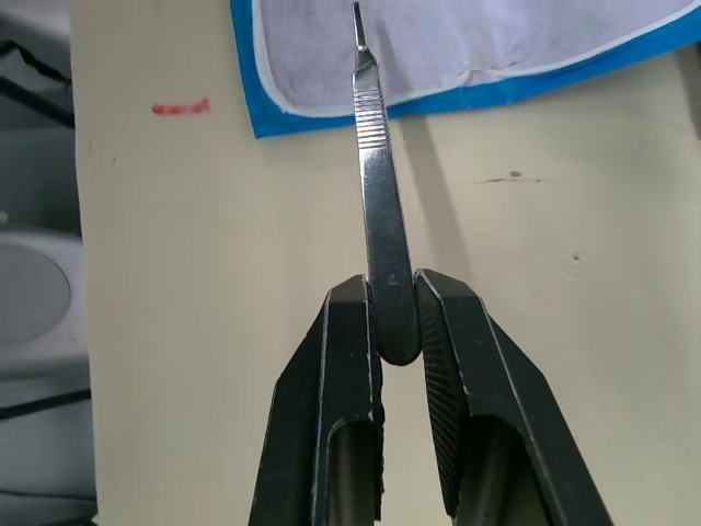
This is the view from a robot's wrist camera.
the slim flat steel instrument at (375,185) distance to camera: 10cm
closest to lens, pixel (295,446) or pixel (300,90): Pixel (295,446)
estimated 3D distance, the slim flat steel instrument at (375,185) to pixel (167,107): 12cm
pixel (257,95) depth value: 16cm
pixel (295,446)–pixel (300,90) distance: 13cm
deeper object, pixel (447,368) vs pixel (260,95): Pixel (260,95)
